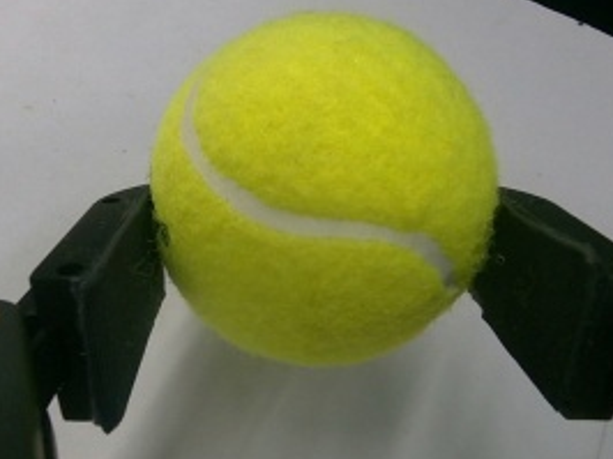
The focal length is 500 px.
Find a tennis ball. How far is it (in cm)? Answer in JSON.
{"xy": [323, 164], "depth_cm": 6.5}
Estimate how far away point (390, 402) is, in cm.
13.9
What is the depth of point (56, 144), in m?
0.167
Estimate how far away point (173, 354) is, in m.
0.137
